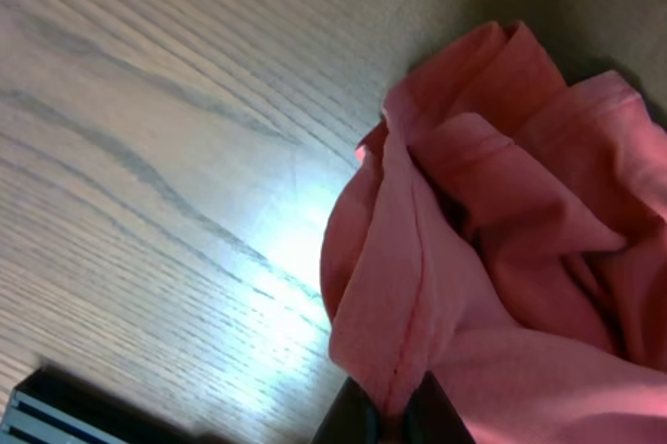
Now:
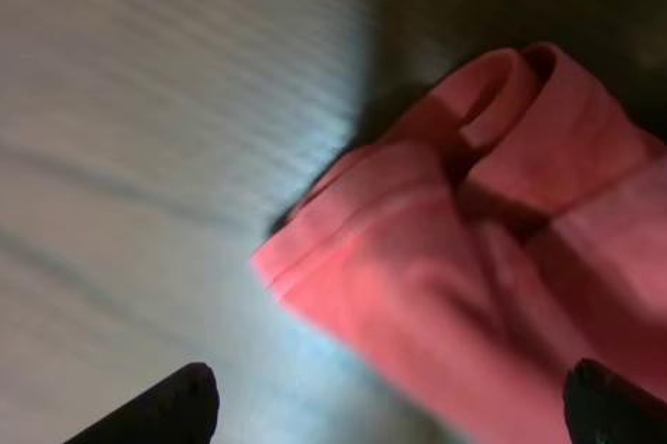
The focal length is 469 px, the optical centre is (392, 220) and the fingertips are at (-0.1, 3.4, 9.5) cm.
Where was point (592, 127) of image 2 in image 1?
[534, 71]
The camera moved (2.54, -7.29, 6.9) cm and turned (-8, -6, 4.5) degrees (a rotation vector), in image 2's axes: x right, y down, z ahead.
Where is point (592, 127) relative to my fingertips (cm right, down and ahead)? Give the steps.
Same point in image 1: (534, 71)
Lens distortion: small
With the camera's turn undone = (534, 71) rotated by (8, 6, -4.5) degrees = (584, -27)
Shift in y = -27 - 127 = -154 px
Pixels from centre = -27 - 220 = -247 px
Depth = (focal length * move down - pixels from centre * move ahead) / shift = (469 * (-7.29) - (-247) * 6.9) / (-154) = (-3419.01 - (-1704.3)) / (-154) = -1714.71 / (-154) = 11.1 cm
Right of the camera = (x - centre x) * depth / focal length = (592 - 392) * 11.1 / 469 = 4.7 cm
Down from the camera = (y - centre y) * depth / focal length = (127 - 220) * 11.1 / 469 = -2.2 cm
Offset = (right, down, depth) - fingertips = (4.7, -2.2, 11.1) - (-0.1, 3.4, 9.5) = (4.8, -5.6, 1.6) cm
Between the fingers? no
